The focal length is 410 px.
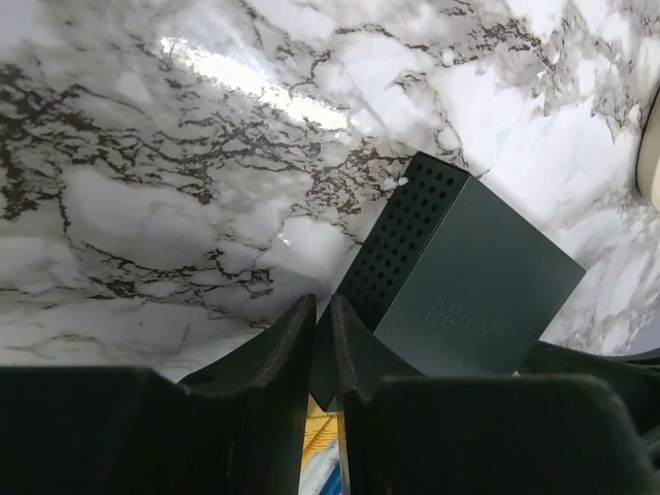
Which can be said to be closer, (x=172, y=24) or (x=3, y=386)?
(x=3, y=386)

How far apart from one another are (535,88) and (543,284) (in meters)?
0.099

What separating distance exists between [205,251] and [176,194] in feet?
0.065

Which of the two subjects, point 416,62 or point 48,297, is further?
point 416,62

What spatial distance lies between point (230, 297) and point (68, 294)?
0.148 ft

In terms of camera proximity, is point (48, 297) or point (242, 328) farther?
point (242, 328)

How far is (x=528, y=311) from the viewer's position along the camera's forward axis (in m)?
0.215

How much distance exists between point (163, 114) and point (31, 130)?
0.026m

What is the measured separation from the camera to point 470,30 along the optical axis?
0.442 ft

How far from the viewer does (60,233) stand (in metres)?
0.094

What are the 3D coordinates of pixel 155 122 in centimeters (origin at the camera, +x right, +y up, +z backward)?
(-4.2, 3.1, -9.4)

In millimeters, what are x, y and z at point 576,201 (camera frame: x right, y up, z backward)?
(151, 31, -247)

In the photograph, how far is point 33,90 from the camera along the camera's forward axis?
79 millimetres

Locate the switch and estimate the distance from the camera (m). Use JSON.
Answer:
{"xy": [468, 284], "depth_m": 0.164}

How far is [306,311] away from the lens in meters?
0.125

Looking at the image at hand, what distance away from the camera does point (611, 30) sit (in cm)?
18.1

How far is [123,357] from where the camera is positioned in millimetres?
119

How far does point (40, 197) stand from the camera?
3.47 inches
